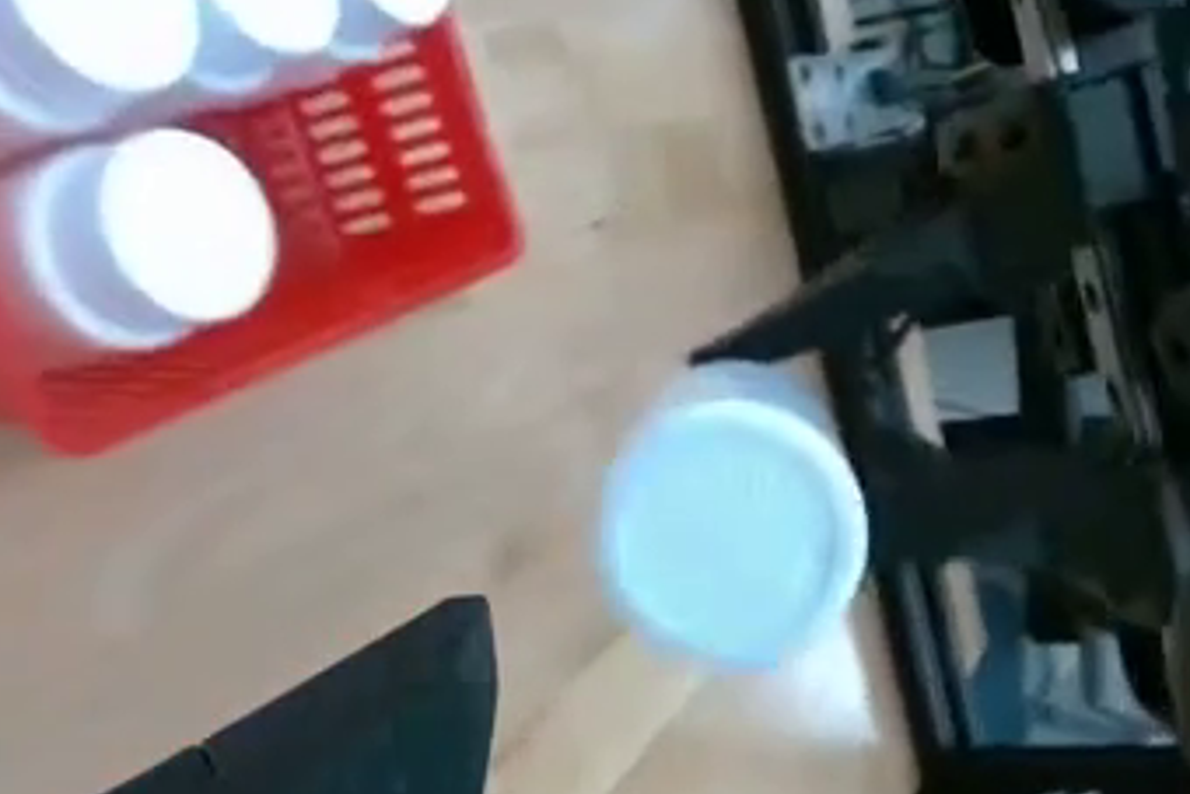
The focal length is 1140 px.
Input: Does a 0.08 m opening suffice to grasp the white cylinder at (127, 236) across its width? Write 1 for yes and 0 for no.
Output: 1
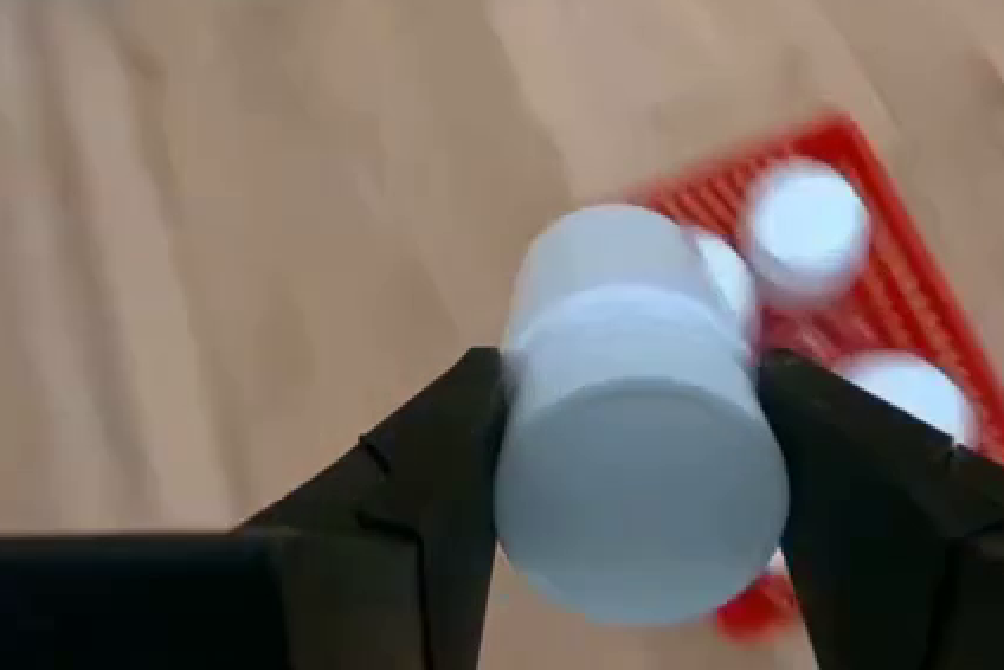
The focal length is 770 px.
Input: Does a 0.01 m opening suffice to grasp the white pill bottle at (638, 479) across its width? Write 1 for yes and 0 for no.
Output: 0
